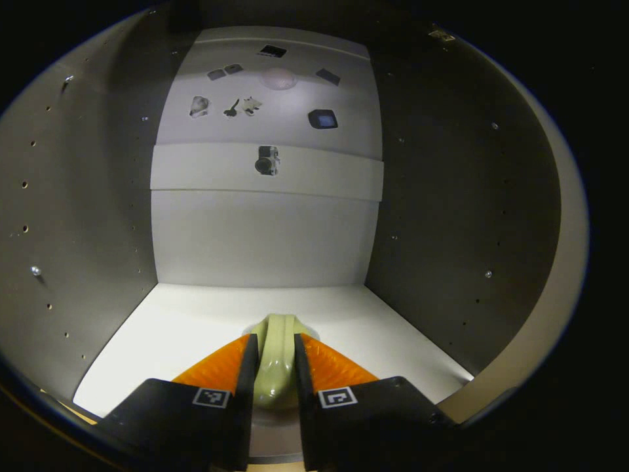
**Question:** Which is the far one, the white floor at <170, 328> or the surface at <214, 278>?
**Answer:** the surface at <214, 278>

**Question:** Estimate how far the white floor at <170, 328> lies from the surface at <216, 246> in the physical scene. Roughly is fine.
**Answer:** 0.15 m

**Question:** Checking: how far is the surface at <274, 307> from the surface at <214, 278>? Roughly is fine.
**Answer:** 0.11 m

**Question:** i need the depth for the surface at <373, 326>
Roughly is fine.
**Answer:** 0.24 m

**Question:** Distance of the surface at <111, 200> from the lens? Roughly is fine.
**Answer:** 0.13 m

